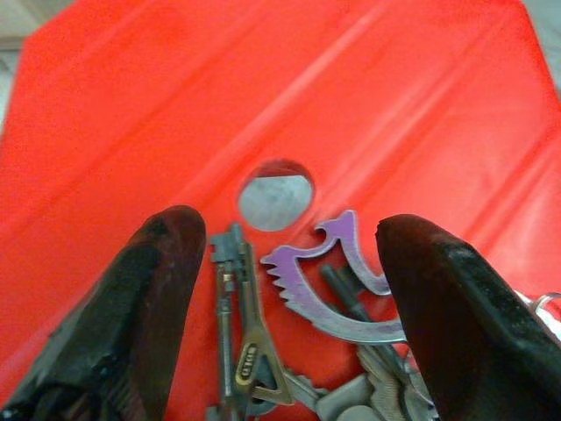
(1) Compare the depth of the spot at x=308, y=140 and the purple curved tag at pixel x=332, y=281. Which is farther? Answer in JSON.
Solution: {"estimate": "spot at x=308, y=140"}
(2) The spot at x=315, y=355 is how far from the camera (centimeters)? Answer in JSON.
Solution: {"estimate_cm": 12.0}
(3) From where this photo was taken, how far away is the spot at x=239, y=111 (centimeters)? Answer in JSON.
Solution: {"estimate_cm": 15.9}
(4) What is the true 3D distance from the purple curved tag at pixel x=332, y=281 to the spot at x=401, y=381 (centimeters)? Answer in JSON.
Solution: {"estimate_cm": 3.7}
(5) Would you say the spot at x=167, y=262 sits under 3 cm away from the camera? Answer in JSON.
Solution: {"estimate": false}
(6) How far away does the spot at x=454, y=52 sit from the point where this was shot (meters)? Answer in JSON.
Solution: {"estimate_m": 0.164}
